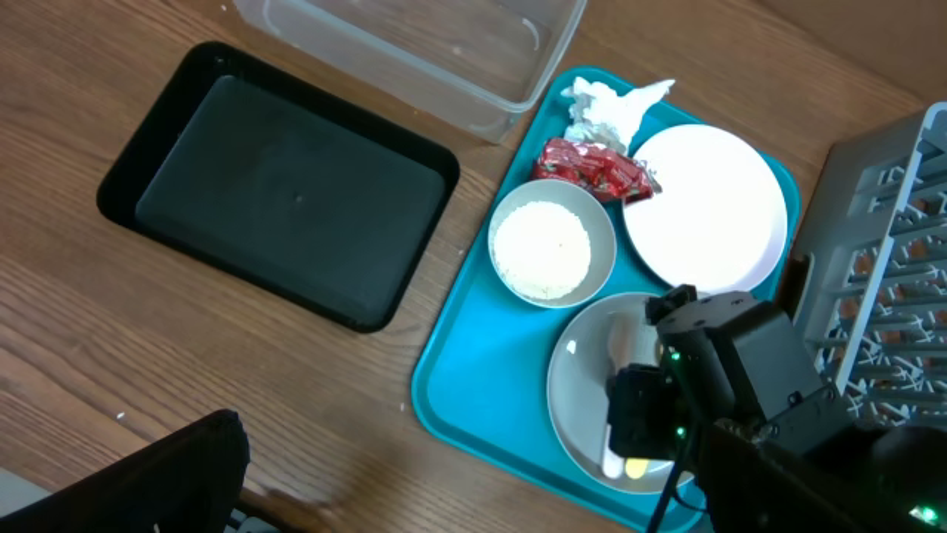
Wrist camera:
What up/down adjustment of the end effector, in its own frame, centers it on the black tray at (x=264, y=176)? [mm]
The gripper should go 51 mm down.
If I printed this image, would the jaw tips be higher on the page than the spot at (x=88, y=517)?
Yes.
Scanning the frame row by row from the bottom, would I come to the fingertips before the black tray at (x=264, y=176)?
Yes.
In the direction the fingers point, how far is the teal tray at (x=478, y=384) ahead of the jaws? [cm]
The teal tray at (x=478, y=384) is 28.6 cm ahead.
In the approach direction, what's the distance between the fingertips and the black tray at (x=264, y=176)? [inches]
About 14.9 in along the axis.
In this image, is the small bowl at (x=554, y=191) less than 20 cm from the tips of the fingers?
No.
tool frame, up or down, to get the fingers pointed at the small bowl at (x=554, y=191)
You'd move down.
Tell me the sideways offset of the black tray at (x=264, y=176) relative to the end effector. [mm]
Something like 202 mm to the left.
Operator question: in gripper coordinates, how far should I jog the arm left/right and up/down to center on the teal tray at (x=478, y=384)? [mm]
Shift 4 mm to the right and 224 mm down.
